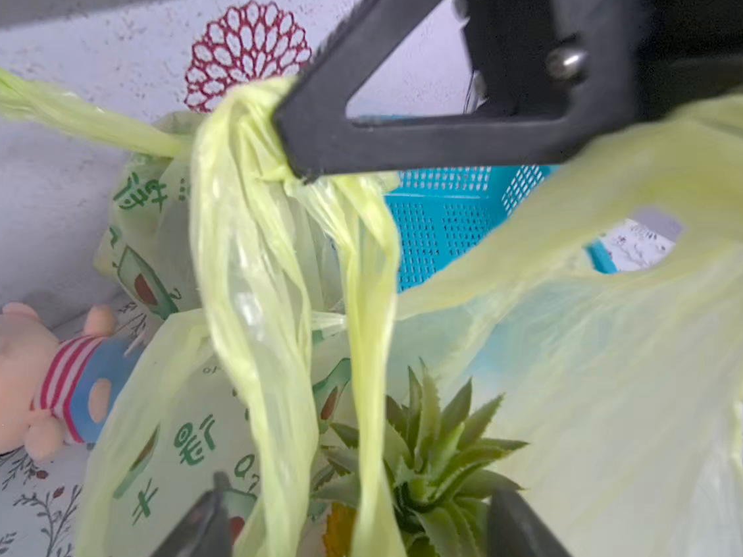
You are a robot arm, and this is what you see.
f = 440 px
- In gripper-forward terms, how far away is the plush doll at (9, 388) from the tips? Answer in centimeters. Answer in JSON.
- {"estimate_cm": 19.9}
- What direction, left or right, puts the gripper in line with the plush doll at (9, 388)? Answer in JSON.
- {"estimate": "left"}
